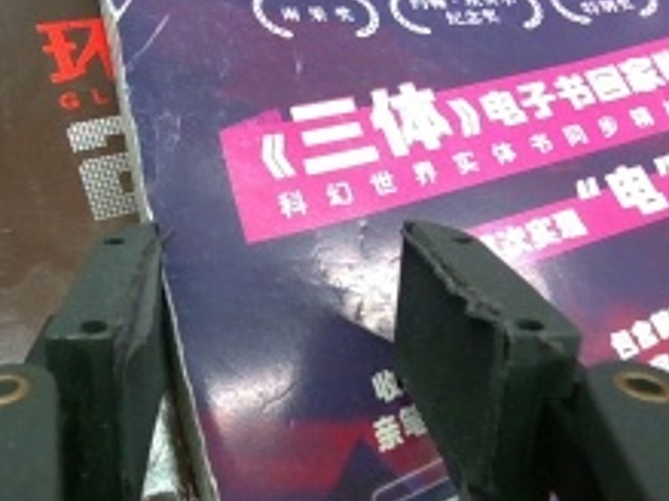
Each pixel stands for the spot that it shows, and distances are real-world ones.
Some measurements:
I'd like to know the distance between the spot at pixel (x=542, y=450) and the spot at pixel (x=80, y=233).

0.08 metres.

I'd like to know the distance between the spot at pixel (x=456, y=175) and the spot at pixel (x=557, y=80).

0.04 metres.

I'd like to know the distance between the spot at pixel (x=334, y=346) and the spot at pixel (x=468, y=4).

0.10 metres.

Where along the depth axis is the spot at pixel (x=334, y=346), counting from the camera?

0.10 metres.

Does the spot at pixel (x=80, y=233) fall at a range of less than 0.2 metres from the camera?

Yes.

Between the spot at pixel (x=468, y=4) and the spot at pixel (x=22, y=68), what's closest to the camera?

The spot at pixel (x=22, y=68).

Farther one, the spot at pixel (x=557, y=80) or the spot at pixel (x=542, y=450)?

The spot at pixel (x=557, y=80).

